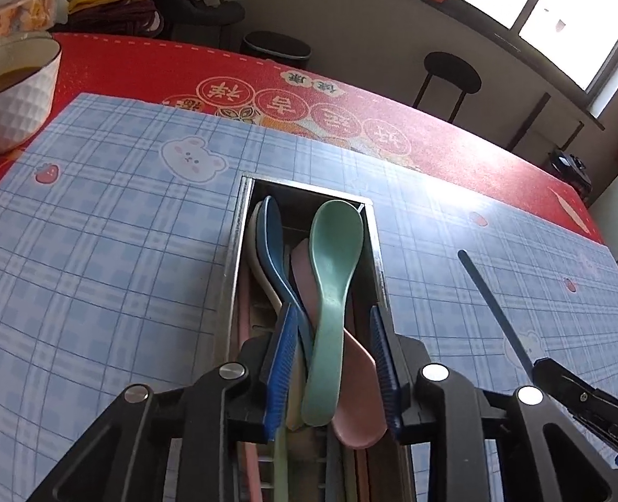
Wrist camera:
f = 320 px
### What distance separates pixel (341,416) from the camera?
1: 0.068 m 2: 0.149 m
2

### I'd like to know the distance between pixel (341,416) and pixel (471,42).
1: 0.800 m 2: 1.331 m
2

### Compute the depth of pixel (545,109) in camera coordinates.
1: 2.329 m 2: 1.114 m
2

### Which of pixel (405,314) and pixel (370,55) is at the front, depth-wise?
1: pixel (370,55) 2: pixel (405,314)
2

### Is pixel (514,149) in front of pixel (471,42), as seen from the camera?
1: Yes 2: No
2

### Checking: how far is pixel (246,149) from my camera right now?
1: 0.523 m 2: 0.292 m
2

